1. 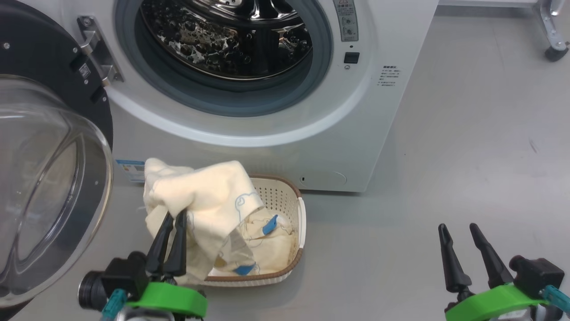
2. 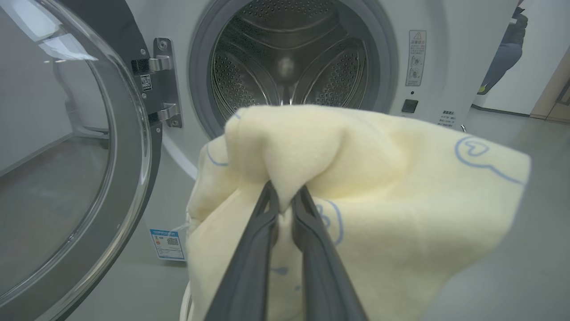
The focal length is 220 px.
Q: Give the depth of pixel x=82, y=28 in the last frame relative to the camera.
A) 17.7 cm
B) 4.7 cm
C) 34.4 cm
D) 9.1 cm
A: A
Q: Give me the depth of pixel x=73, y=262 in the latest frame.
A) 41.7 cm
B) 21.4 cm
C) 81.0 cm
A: B
